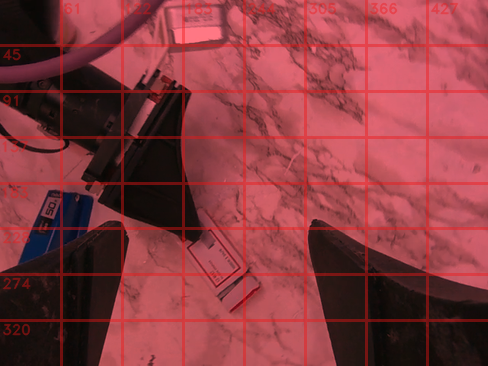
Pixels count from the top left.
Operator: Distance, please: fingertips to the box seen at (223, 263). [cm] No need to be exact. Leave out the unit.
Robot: 14
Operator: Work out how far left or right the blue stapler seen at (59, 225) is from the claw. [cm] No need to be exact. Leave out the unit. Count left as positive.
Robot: 14
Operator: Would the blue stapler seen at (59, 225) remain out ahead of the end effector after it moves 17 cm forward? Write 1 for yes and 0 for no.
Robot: 0
